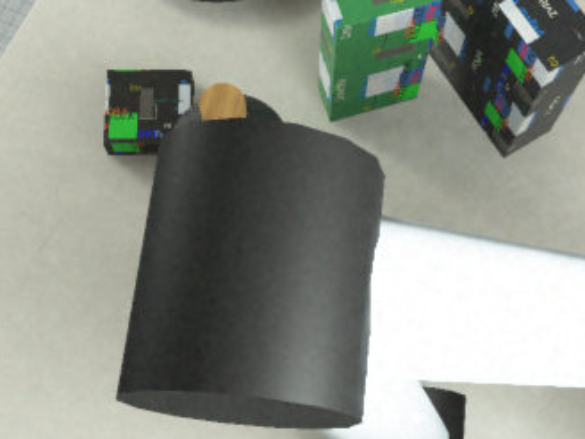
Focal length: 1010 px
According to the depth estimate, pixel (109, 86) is 979 mm from the camera.
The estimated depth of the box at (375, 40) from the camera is 855 mm.
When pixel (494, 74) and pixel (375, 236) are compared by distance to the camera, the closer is pixel (375, 236).
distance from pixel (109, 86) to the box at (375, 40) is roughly 275 mm
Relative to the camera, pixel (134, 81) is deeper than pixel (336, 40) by 147 mm.
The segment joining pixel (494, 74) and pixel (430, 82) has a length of 121 mm.
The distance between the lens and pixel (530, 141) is 987 mm.
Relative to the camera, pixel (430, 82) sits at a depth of 1011 mm.
